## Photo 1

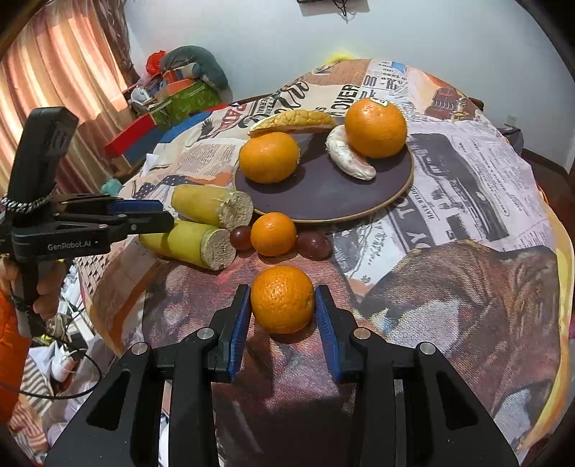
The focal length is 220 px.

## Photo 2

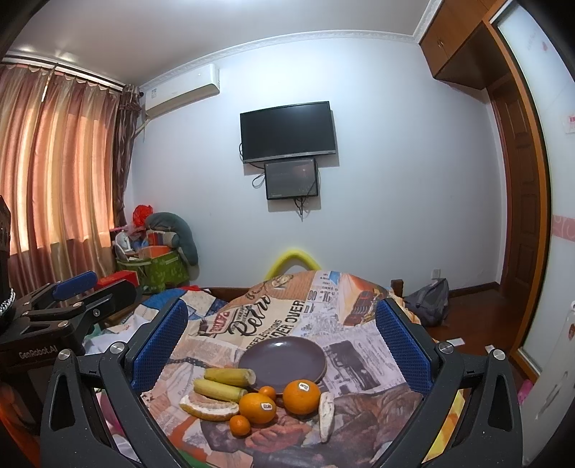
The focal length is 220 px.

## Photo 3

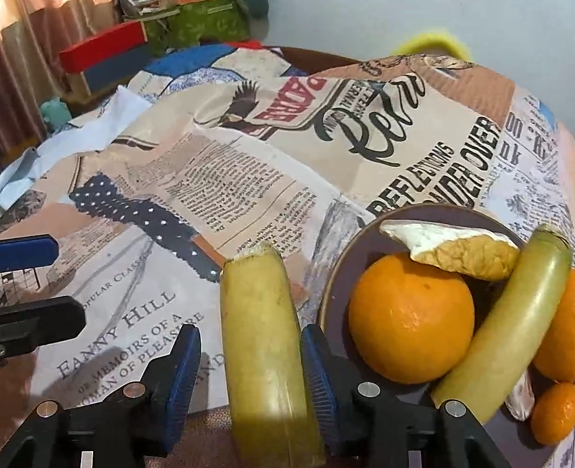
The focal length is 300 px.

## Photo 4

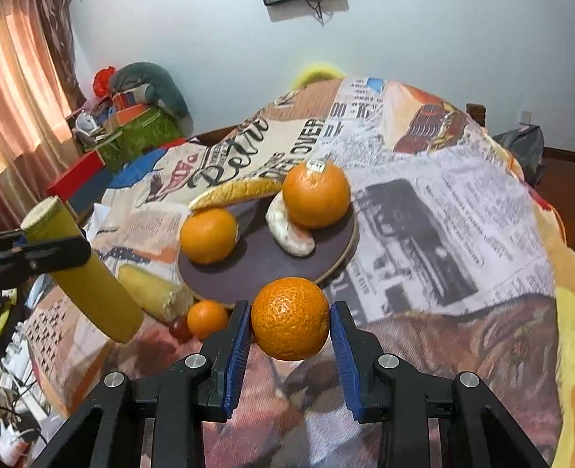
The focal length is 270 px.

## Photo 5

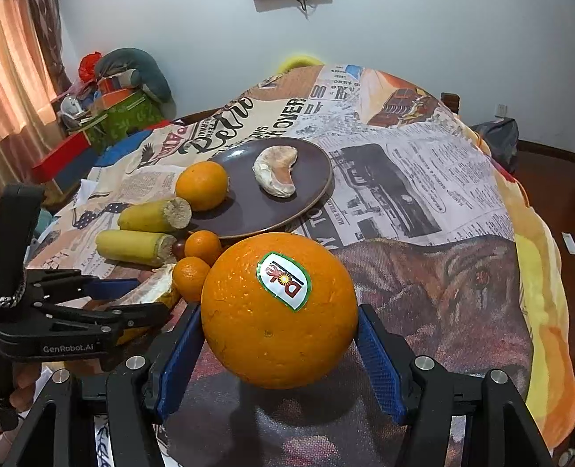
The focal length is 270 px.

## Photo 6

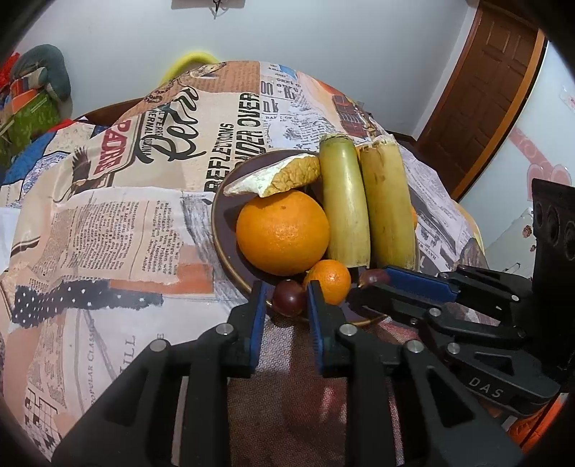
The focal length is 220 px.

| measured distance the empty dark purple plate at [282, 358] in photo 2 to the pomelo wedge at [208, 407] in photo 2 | 21.7 centimetres |
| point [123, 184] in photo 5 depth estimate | 43.1 centimetres |
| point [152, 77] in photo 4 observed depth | 133.7 centimetres |
